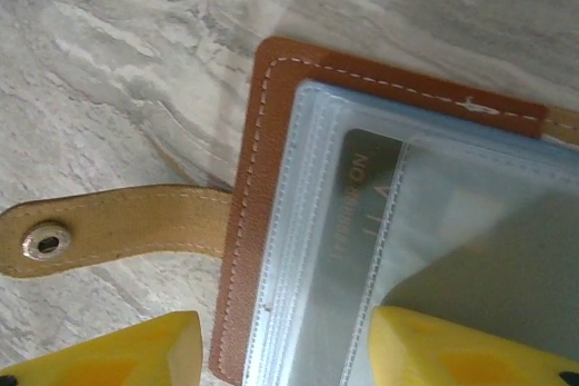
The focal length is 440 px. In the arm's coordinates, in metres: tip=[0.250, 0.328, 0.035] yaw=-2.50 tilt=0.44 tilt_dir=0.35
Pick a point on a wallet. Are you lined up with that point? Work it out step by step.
Wallet: at (467, 152)
Spot straight below the gripper: (304, 304)
Gap right in the image ≈ 0.031 m
Gap up in the image ≈ 0.040 m
Image right, in the arm's axes = (cos(yaw), sin(yaw)) = (cos(-2.50), sin(-2.50)) = (-0.801, -0.598)
Image up, in the arm's axes = (-sin(yaw), cos(yaw)) = (0.598, -0.801)
Move = gap right × image right + gap up × image up = 0.031 × (-0.801, -0.598) + 0.040 × (0.598, -0.801) = (-0.001, -0.051) m
Target = tip + move = (0.250, 0.328) + (-0.001, -0.051) = (0.249, 0.277) m
Distance to move = √((-0.001)² + (-0.051)²) = 0.051 m
Lined up (within 0.02 m)? 0.051 ≥ 0.02, so no
